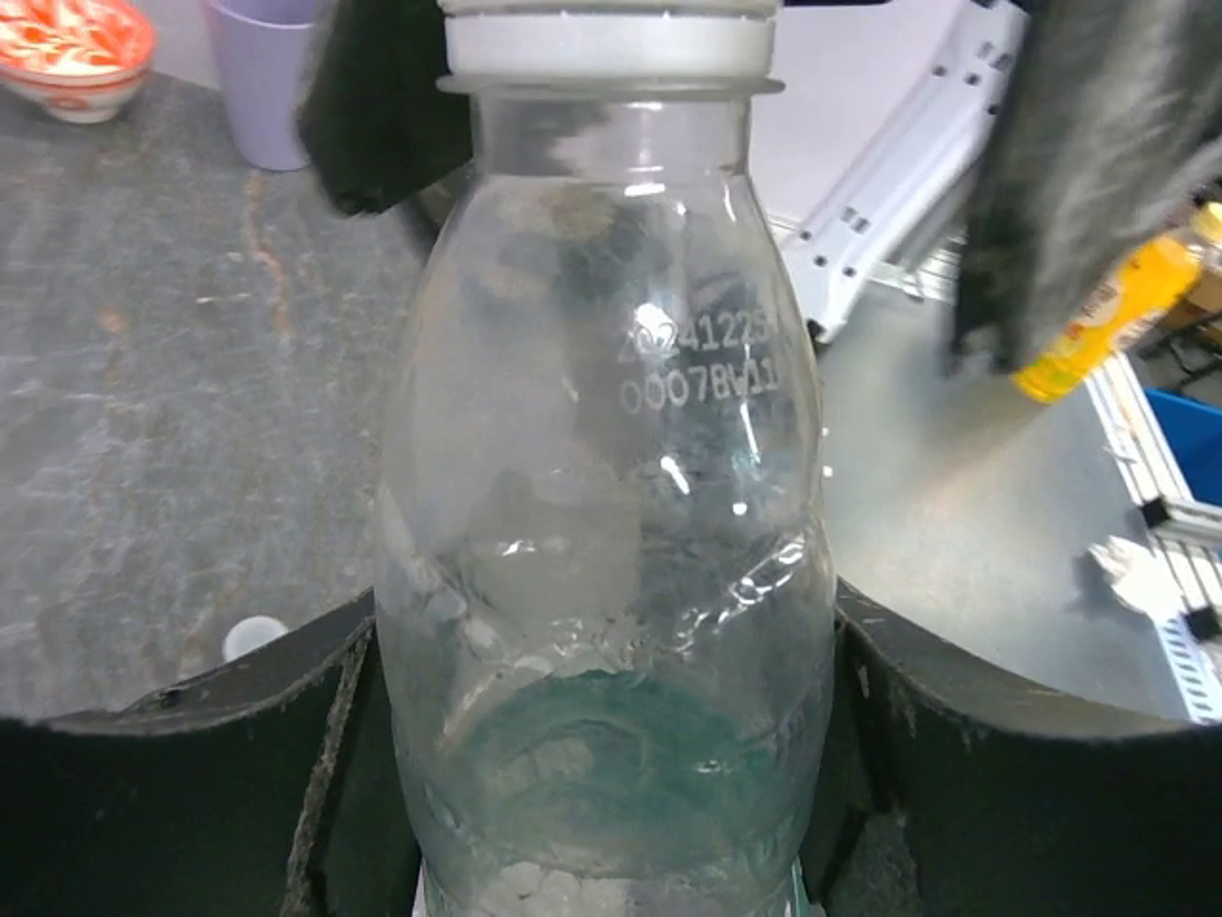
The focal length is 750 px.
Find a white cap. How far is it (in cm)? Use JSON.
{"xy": [634, 39], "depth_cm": 6.4}
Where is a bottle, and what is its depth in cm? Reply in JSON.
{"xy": [604, 587], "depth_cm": 7.3}
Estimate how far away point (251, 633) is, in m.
0.398
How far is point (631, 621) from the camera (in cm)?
7.3
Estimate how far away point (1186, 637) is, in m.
0.643
